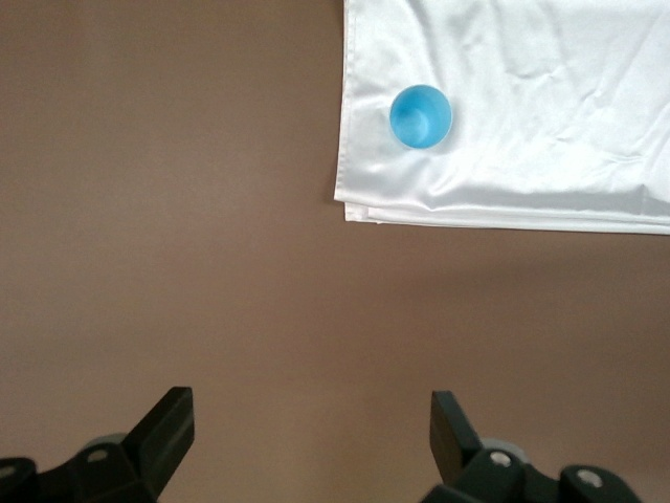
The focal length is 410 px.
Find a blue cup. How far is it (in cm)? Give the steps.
Location: (420, 117)
Edge pixels: (398, 94), (442, 138)
Size in the image = sqrt((442 - 398)^2 + (138 - 94)^2) = 62 px
Physical size ≈ 7.8 cm
Depth = focal length * physical size / size in the image = 410 * 7.8 / 62 = 51.6 cm
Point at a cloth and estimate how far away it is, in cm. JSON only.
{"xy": [555, 84], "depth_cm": 55.7}
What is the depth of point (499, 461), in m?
0.107
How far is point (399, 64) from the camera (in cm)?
55.6
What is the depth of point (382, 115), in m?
0.565
